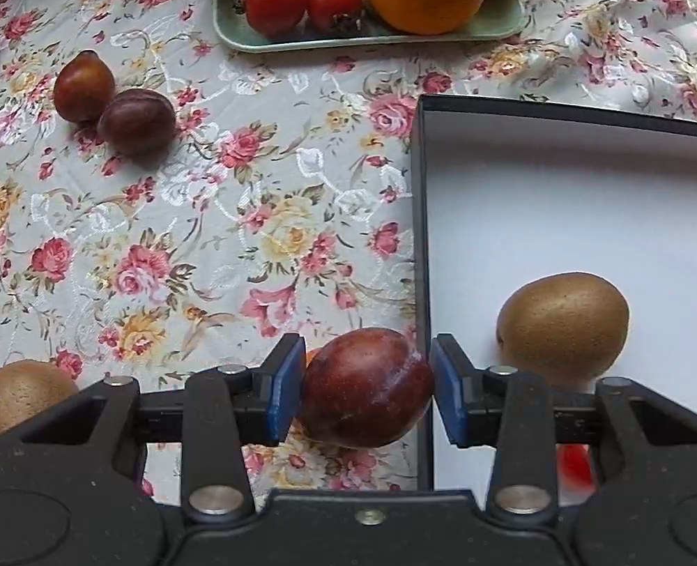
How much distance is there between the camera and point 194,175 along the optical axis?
0.249 metres

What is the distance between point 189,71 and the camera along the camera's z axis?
265 millimetres

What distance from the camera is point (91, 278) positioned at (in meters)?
0.234

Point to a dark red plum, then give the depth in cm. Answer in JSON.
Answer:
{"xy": [368, 385], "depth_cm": 13.9}

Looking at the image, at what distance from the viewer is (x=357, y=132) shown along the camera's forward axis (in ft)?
0.847

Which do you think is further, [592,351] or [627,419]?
[592,351]

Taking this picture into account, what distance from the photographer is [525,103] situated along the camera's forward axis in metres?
0.219

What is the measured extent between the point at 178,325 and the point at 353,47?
178 mm

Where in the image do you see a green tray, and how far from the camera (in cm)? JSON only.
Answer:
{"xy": [479, 33], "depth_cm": 27.4}

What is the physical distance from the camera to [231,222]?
0.244 meters

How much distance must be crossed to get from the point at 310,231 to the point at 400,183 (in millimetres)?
50

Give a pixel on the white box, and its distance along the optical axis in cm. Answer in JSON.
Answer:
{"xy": [612, 189], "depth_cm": 25.3}

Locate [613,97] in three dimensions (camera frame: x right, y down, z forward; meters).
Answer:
(0.156, -0.106, 0.264)

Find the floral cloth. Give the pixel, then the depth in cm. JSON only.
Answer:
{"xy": [228, 224], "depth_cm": 24.4}

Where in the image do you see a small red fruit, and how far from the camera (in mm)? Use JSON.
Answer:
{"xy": [575, 463], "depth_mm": 202}

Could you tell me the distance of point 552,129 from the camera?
23.6cm

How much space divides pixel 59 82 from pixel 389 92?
0.591 ft

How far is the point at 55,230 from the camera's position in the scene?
0.784ft

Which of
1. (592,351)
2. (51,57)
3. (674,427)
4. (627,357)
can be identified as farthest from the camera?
(51,57)

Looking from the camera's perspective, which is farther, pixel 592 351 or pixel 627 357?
pixel 627 357

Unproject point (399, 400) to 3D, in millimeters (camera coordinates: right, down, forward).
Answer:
(14, 32, 140)

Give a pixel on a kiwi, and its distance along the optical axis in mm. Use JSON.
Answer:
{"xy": [23, 395], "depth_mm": 183}

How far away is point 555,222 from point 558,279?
5.5 cm
